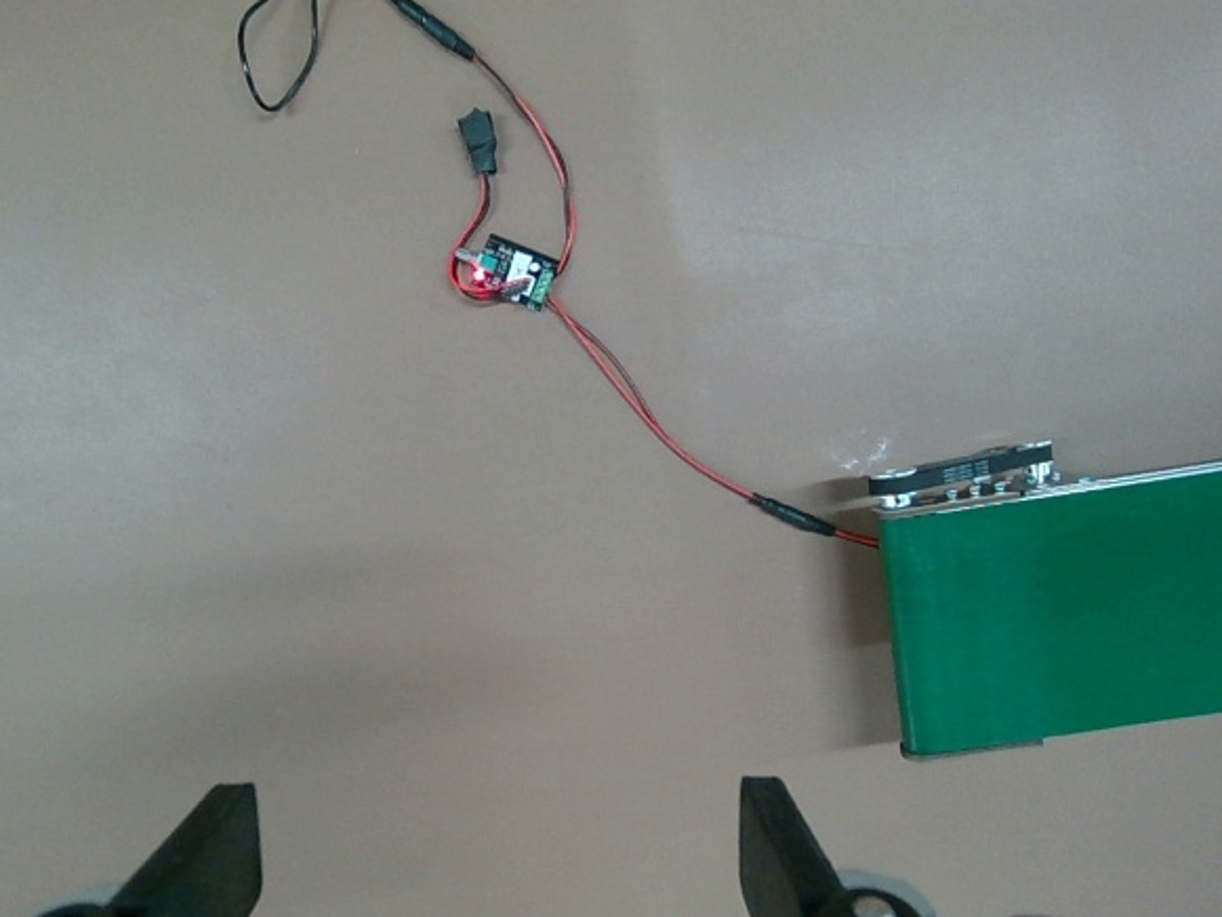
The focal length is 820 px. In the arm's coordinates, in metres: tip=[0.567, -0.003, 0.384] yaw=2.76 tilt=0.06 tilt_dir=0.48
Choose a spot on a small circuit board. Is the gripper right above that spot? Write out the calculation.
Small circuit board: at (522, 270)
Where the gripper would land: (562, 506)
Gap right in the image ~ -0.023 m
Gap up in the image ~ 0.156 m
Image right, in the arm's axes = (cos(yaw), sin(yaw)) = (cos(2.76), sin(2.76)) = (-0.928, 0.372)
Image up, in the arm's axes = (-sin(yaw), cos(yaw)) = (-0.372, -0.928)
Move = gap right * image right + gap up * image up = -0.023 * (-0.928, 0.372) + 0.156 * (-0.372, -0.928) = (-0.037, -0.153) m
New position = tip + move = (0.567, -0.003) + (-0.037, -0.153) = (0.530, -0.156) m
Length of the move = sqrt((-0.037)**2 + (-0.153)**2) = 0.157 m
Lined up (within 0.02 m)? 0.157 >= 0.02, so no
